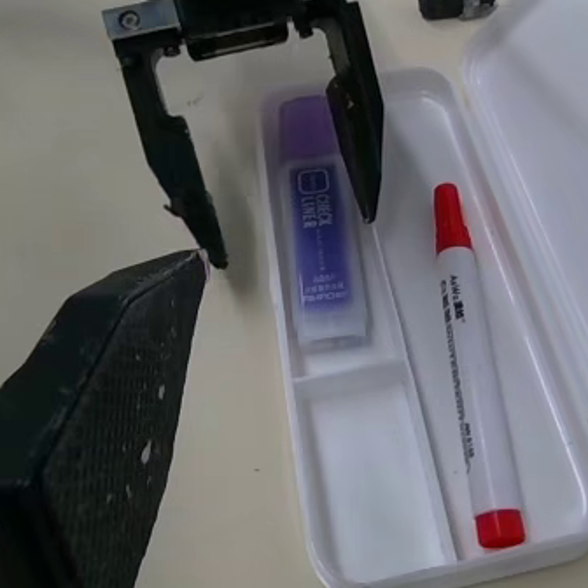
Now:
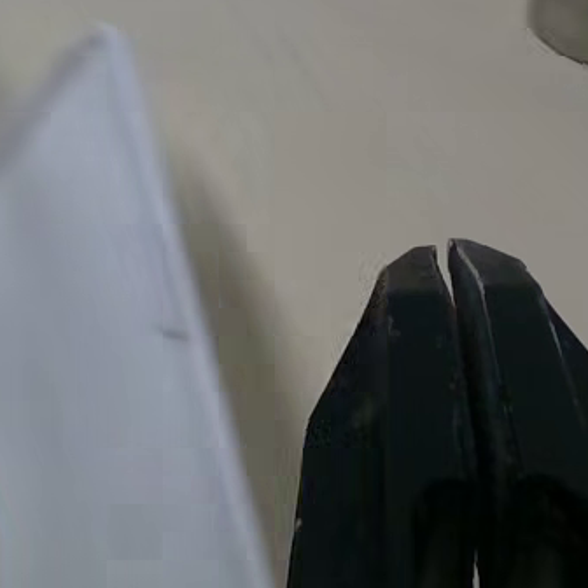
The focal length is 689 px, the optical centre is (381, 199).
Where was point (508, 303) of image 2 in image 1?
on the gripper
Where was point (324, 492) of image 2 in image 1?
on the gripper
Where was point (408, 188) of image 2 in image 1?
out of view
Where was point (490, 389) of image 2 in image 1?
on the gripper
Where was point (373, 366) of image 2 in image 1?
on the gripper
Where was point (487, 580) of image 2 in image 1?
on the gripper
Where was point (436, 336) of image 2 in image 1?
on the gripper
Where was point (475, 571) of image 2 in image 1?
on the gripper
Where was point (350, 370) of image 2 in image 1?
on the gripper
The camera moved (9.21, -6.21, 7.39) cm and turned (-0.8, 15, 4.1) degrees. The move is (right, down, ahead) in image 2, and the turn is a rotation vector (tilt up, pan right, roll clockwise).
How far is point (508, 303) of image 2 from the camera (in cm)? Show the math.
Match in image 1: it moves with the camera, so can't triangulate
Depth ≈ 7.5 cm
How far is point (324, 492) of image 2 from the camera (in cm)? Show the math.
Match in image 1: it moves with the camera, so can't triangulate
Depth ≈ 6.0 cm
